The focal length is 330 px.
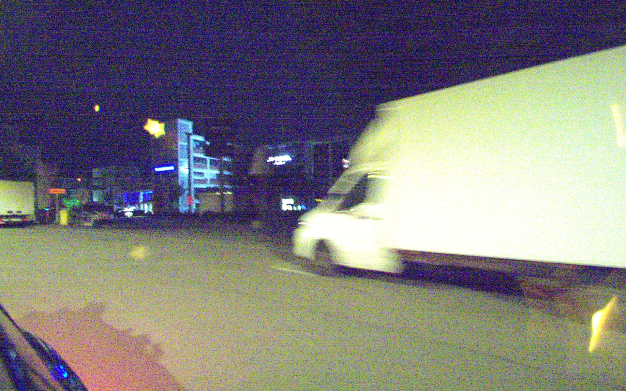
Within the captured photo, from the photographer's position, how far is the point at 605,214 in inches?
145

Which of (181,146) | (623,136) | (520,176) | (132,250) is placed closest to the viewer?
(623,136)

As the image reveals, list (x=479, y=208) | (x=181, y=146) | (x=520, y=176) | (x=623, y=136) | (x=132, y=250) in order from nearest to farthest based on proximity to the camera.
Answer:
(x=623, y=136) → (x=520, y=176) → (x=479, y=208) → (x=132, y=250) → (x=181, y=146)

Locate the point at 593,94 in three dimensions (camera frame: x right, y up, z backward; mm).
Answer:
(3298, 1129, -3763)

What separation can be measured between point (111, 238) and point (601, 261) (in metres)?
16.1

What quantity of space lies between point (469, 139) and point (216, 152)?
89.7ft

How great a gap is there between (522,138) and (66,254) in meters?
11.5

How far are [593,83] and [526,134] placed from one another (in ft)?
2.71

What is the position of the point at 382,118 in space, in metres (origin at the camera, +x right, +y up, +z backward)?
(1.31, 1.29, -5.70)

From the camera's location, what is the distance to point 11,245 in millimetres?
12033

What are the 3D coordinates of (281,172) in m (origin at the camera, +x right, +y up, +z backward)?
(-2.53, 2.00, -30.86)

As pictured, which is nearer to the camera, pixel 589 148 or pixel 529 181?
pixel 589 148

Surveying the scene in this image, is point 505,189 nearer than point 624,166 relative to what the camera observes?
No

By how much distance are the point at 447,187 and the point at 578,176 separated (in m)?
1.49

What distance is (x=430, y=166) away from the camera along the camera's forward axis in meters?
5.03

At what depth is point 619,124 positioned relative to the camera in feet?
11.9

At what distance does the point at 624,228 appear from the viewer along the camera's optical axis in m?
3.59

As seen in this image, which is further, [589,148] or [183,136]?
[183,136]

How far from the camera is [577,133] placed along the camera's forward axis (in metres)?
3.87

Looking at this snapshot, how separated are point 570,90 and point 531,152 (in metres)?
0.81

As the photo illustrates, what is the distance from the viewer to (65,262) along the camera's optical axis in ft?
27.5

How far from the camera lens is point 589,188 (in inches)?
150

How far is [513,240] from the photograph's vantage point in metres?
4.27
